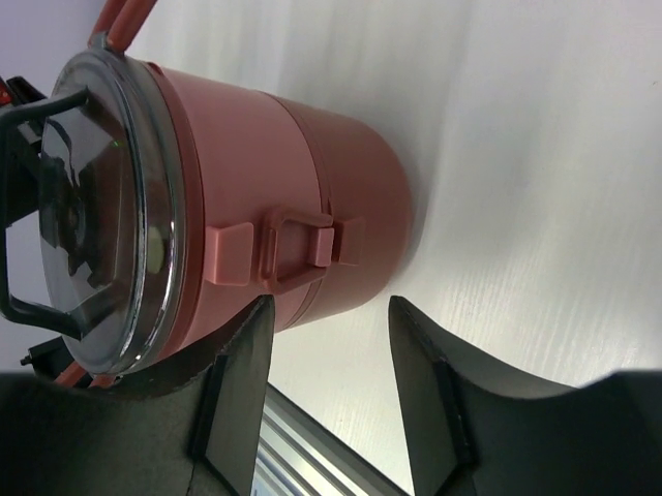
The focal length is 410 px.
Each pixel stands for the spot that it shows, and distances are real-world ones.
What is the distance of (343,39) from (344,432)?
12.23 inches

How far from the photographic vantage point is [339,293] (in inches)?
9.23

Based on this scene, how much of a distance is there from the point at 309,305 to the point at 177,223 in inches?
3.66

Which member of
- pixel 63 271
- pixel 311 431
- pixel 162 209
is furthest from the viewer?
pixel 311 431

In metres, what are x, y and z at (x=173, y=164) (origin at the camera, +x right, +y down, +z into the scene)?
(-0.059, -0.032, 0.147)

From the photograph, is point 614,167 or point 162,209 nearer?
point 162,209

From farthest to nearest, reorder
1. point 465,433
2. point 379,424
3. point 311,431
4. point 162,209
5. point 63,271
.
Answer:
point 311,431
point 379,424
point 63,271
point 162,209
point 465,433

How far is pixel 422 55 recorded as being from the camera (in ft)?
0.85

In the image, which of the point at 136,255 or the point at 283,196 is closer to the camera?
the point at 136,255

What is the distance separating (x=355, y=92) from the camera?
0.30 meters

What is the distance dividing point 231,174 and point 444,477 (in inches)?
5.13

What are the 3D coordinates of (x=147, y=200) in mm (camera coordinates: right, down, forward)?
(-67, -18, 143)

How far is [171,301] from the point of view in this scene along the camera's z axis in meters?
0.15

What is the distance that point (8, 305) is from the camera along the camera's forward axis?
0.561 ft

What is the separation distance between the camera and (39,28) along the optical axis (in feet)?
1.85

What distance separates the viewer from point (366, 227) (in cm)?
22.2

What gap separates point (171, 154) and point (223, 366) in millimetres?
95

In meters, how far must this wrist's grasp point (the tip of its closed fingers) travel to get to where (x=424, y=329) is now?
0.05

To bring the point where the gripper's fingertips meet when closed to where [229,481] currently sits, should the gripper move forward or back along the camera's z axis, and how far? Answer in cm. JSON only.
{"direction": "back", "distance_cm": 6.3}

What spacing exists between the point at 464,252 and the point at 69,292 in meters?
0.22

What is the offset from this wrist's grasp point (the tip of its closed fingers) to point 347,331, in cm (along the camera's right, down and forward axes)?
(1.1, 4.4, 17.5)

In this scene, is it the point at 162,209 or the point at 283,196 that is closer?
the point at 162,209

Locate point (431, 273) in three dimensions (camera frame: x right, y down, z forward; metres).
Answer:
(0.064, 0.014, 0.268)

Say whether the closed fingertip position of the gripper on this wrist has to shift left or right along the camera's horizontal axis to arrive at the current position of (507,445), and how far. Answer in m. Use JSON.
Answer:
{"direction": "right", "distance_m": 0.025}

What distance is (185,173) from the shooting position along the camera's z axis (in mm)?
149

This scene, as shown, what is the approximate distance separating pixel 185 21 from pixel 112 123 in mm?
382

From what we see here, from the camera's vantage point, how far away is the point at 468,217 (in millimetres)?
248
